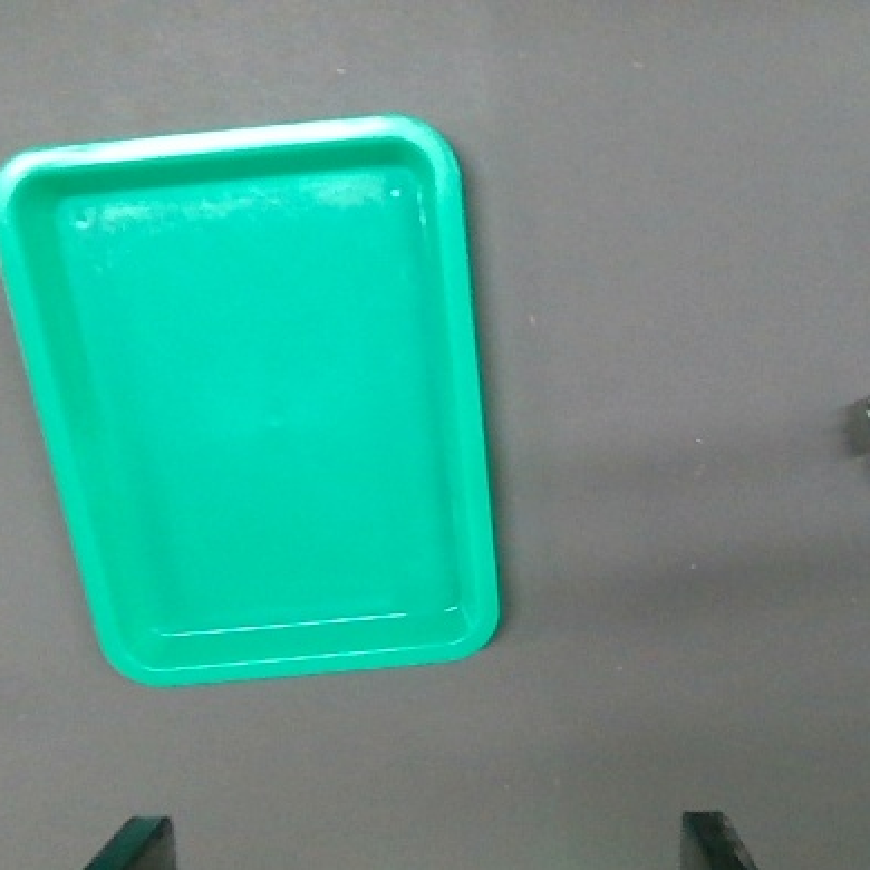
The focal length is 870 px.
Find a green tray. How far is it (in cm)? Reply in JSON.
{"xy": [244, 317], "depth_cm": 52.2}
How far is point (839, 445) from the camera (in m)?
0.558
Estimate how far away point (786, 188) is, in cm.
50.5
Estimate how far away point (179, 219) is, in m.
0.503
